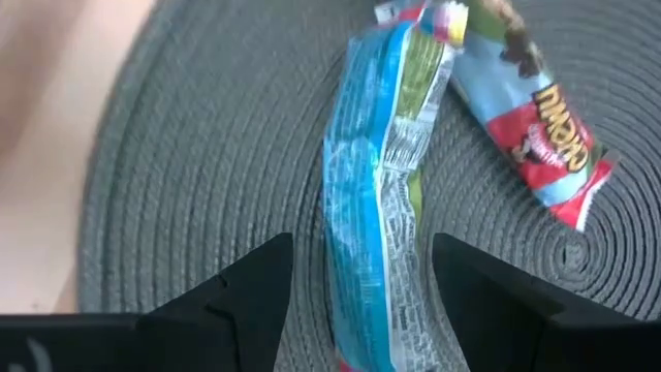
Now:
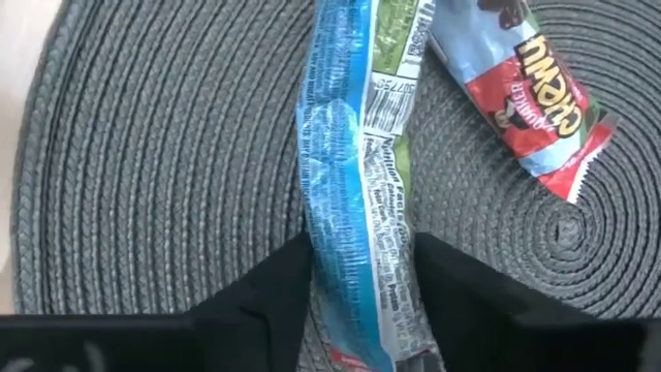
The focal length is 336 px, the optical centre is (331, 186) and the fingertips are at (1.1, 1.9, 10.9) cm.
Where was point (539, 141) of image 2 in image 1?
[551, 175]
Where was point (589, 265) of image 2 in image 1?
[593, 285]
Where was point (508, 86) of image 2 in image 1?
[525, 126]
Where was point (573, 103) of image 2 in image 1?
[581, 143]
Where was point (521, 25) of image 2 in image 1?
[537, 75]
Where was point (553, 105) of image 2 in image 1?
[564, 144]
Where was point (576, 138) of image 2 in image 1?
[583, 173]
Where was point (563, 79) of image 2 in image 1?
[573, 122]
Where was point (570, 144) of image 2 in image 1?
[578, 178]
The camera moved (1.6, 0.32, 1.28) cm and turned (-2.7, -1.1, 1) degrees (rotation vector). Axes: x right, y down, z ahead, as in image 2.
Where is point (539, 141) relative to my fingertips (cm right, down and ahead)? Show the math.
In image 1: (551, 175)
Lens distortion: small
Corrected for the turn = (551, 175) rotated by (2.7, 1.1, -1) degrees = (561, 155)
Shift in x = 561 - 539 = 22 px
Pixels from centre = 561 - 331 = 230 px
Depth = (focal length * move right - pixels from centre * move ahead) / shift = (336 * 1.6 - 230 * 1.28) / 22 = (537.6 - 294.4) / 22 = 243.2 / 22 = 11.1 cm
Right of the camera = (x - centre x) * depth / focal length = (539 - 331) * 11.1 / 336 = 6.9 cm
Down from the camera = (y - centre y) * depth / focal length = (141 - 186) * 11.1 / 336 = -1.5 cm
From the fingertips = (right, down, depth) - fingertips = (6.9, -1.5, 11.1) - (1.1, 1.9, 10.9) = (5.8, -3.4, 0.2) cm
Between the fingers? no
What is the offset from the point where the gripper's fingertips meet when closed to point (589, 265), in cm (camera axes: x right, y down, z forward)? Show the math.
In image 1: (593, 285)
Lens distortion: small
Corrected for the turn = (593, 285) rotated by (2.7, 1.1, -1) degrees = (602, 265)
Shift in x = 602 - 589 = 13 px
Pixels from centre = 602 - 331 = 271 px
Depth = (focal length * move right - pixels from centre * move ahead) / shift = (336 * 1.6 - 271 * 1.28) / 13 = (537.6 - 346.88) / 13 = 190.72 / 13 = 14.7 cm
Right of the camera = (x - centre x) * depth / focal length = (589 - 331) * 14.7 / 336 = 11.3 cm
Down from the camera = (y - centre y) * depth / focal length = (265 - 186) * 14.7 / 336 = 3.5 cm
From the fingertips = (right, down, depth) - fingertips = (11.3, 3.5, 14.7) - (1.1, 1.9, 10.9) = (10.2, 1.6, 3.8) cm
Between the fingers? no
